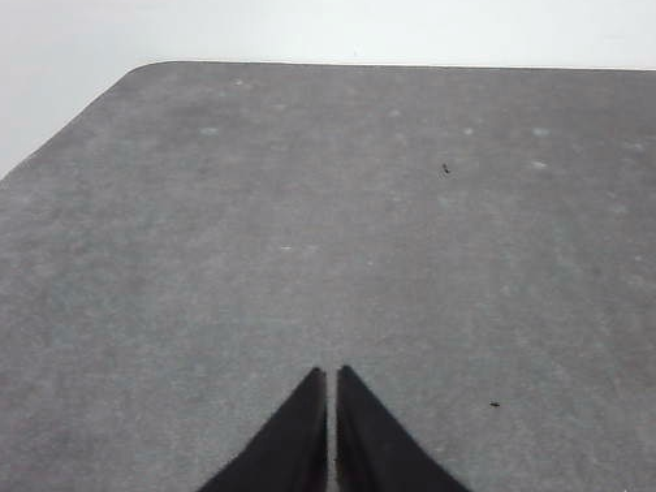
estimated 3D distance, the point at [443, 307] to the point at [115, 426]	17.6 cm
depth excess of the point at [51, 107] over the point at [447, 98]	12.5 cm
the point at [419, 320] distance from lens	31.8 cm
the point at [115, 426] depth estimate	25.9 cm
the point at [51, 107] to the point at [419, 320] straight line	61.0 cm
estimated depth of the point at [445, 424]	25.9 cm
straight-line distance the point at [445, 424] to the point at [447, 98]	42.7 cm
